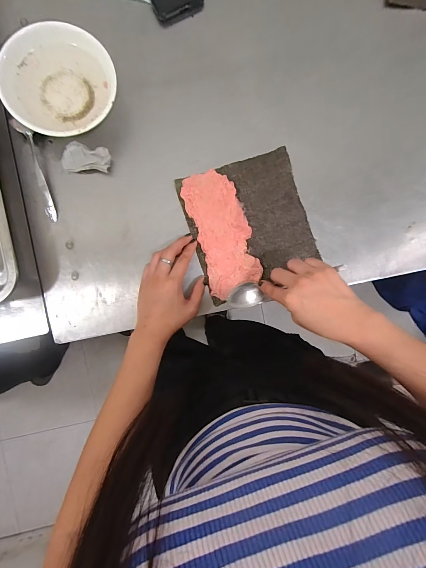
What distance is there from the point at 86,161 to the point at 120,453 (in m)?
0.374

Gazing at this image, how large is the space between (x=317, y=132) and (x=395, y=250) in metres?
0.226

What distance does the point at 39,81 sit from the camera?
384mm

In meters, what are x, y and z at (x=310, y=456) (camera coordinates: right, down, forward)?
(0.057, 0.101, 0.163)

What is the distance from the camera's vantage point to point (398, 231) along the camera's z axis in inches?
17.87

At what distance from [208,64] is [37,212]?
34.2 centimetres

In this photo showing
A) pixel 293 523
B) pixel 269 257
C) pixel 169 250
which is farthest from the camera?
pixel 269 257

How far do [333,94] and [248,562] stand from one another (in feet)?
1.827

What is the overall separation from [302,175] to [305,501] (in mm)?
418

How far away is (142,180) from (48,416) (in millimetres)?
1344

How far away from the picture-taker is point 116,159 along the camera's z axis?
41.3 cm

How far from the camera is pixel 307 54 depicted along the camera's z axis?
0.443 metres

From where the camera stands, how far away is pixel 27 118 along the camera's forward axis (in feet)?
1.234

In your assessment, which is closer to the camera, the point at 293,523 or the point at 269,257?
the point at 293,523

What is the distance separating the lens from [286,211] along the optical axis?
0.435 m

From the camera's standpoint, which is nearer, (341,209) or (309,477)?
(309,477)

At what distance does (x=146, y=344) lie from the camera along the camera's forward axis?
1.187 ft

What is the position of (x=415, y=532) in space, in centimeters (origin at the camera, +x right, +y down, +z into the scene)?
(8.7, 10.7, 11.9)

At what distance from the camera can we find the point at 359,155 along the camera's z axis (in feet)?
1.471

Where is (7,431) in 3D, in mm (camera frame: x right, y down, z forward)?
(-884, 636, 1191)

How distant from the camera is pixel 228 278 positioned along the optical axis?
0.425 meters

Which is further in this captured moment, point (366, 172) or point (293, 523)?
point (366, 172)

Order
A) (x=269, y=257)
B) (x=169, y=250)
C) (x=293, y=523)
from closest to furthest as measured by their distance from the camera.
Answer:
(x=293, y=523)
(x=169, y=250)
(x=269, y=257)
